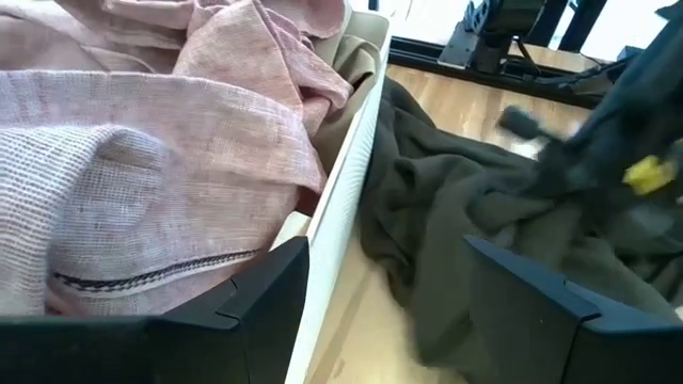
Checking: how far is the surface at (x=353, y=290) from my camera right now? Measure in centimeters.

38.8cm

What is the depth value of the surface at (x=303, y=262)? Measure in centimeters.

9.9cm

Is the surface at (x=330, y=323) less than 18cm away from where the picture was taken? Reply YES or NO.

NO

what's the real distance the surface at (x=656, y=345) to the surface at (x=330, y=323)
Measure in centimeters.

34.6cm

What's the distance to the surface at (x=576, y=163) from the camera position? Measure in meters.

0.307m

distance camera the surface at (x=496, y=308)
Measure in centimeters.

8.1cm

